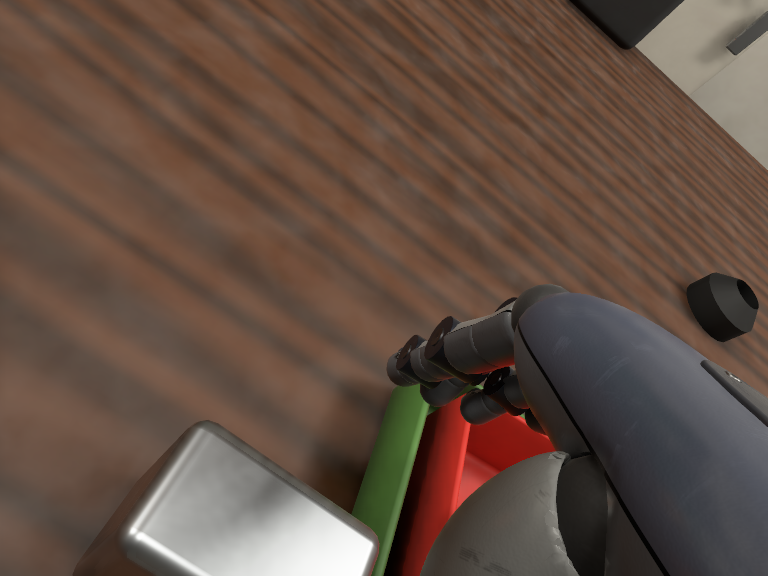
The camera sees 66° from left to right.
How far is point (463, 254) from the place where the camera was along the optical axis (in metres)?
0.508

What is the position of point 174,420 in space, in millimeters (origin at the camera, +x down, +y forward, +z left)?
(68, 300, 107)

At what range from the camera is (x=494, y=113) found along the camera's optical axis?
2.220 feet

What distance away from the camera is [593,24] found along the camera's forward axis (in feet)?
3.560

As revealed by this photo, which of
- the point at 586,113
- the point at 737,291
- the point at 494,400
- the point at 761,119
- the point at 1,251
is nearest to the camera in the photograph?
the point at 494,400

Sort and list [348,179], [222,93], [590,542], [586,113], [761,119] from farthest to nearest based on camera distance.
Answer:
[761,119] > [586,113] > [348,179] > [222,93] > [590,542]

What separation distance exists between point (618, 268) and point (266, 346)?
45.2cm

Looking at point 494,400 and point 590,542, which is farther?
point 494,400

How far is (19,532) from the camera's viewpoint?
9.54 inches

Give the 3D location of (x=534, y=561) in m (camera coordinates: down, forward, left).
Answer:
(0.041, 0.089, -0.023)

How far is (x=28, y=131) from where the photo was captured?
336 mm

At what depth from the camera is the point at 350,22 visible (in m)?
0.599

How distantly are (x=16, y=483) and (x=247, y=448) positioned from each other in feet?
0.368

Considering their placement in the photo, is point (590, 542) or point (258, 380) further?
point (258, 380)

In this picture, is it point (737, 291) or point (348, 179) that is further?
point (737, 291)

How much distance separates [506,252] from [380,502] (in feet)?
1.002

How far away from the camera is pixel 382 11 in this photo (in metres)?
0.650

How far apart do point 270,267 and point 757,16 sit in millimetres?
2982

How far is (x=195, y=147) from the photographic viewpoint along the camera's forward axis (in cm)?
40.0

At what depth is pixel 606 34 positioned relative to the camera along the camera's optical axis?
1088 mm

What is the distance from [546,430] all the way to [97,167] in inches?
12.87

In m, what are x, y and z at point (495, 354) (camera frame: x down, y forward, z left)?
(0.018, 0.155, -0.029)

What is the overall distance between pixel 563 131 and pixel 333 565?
67.3 centimetres
